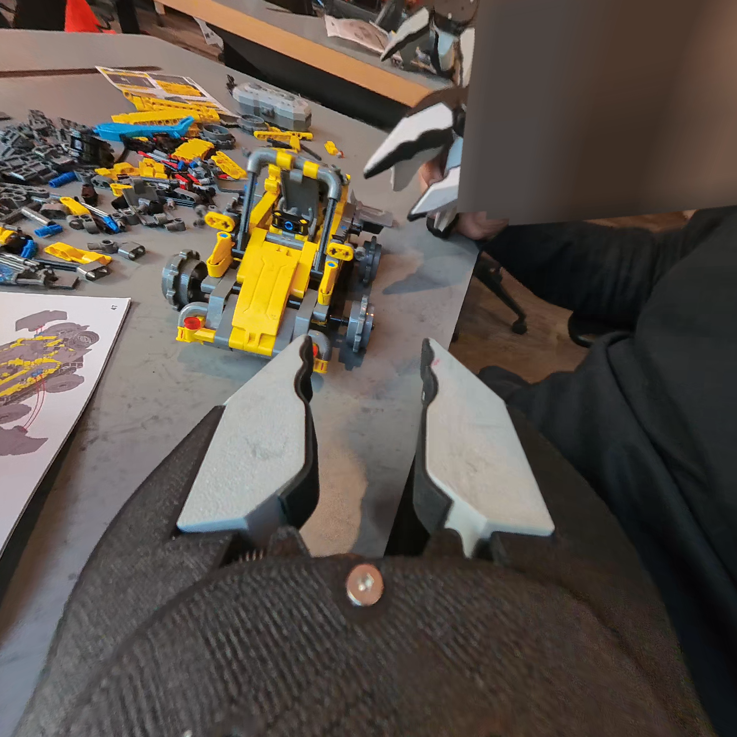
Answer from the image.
<question>Can you estimate how far the spot at column 172, row 278 is from the spot at column 595, row 266? Use millimeters.</question>
<answer>425 mm.</answer>
<question>Could you figure out which of the spot at column 319, row 36 and the spot at column 642, row 512 is farther away?</question>
<answer>The spot at column 319, row 36.</answer>
<question>How far away from the viewer does the spot at column 114, row 84 sit? Use millimeters.</question>
<answer>413 mm.</answer>
